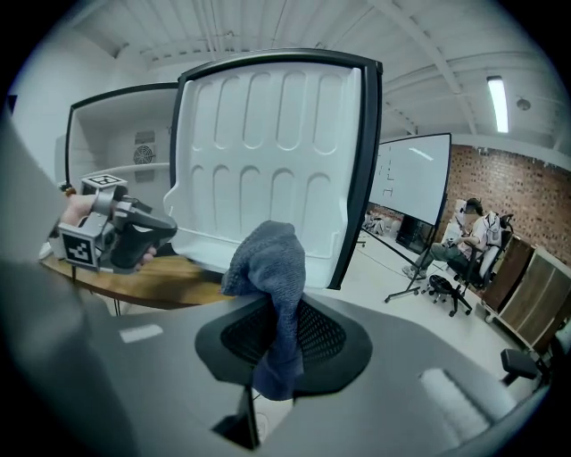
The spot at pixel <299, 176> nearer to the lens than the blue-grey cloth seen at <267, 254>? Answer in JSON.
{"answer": false}
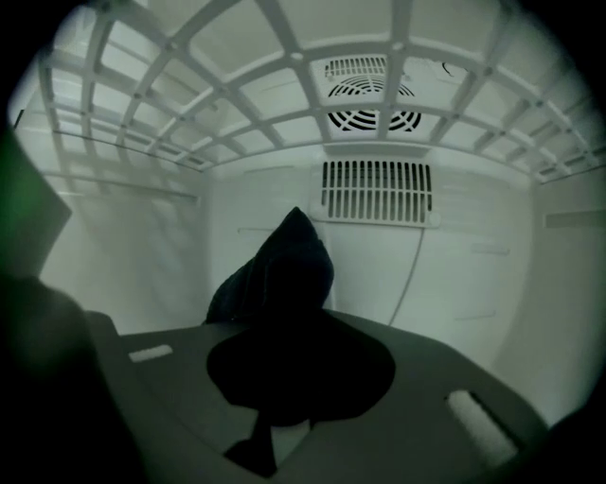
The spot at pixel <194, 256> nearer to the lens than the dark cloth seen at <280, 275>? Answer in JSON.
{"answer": false}
